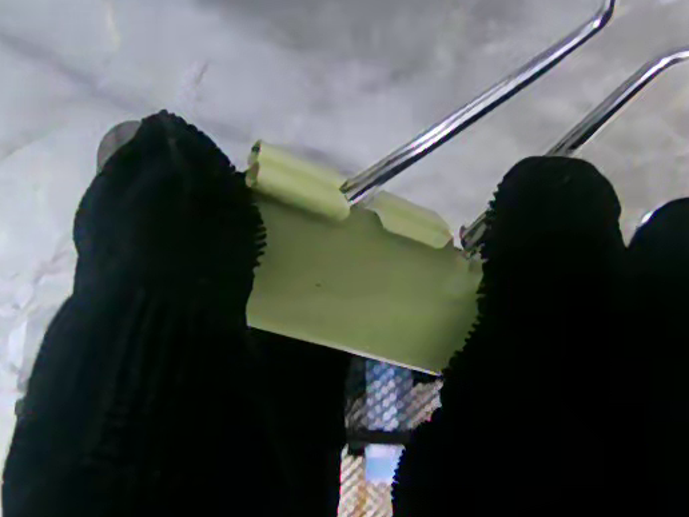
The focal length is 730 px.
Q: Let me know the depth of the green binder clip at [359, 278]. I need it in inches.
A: The camera is 5.5 inches from the green binder clip at [359, 278].
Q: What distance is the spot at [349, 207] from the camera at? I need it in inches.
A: About 5.4 inches from the camera.
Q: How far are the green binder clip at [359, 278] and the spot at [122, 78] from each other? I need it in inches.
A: 2.0 inches or so.
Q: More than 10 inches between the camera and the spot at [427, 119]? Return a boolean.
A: false
